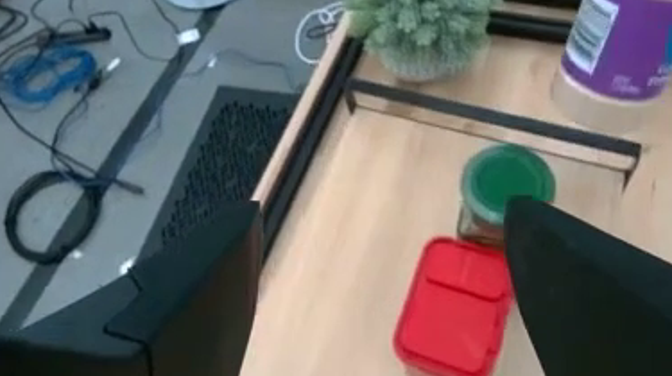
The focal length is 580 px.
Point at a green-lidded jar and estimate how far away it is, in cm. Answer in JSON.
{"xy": [504, 172], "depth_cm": 28.3}
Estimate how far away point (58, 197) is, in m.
1.670
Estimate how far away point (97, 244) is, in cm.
156.6
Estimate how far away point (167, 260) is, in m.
0.079
